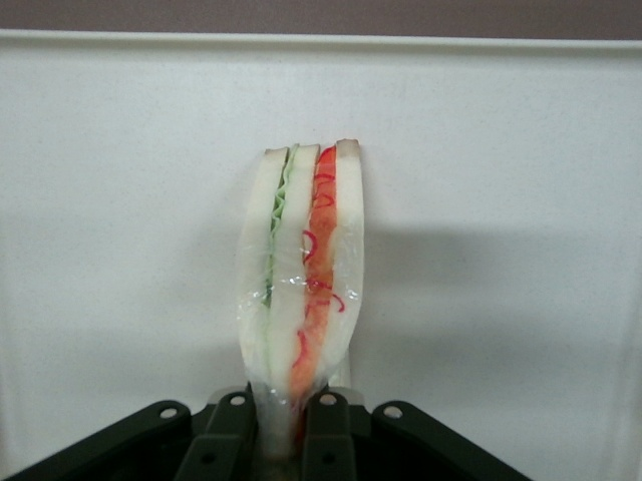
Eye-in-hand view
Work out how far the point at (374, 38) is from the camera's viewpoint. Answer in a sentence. I'd say 18.7 cm.
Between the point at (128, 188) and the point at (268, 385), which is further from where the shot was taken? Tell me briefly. The point at (128, 188), by depth.
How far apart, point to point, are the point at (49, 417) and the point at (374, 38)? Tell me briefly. Somewhere around 27.7 cm.
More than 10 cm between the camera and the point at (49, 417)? yep
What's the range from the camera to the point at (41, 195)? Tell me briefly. Somewhere near 20.2 cm.
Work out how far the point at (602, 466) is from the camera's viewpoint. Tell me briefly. Approximately 23.0 cm.
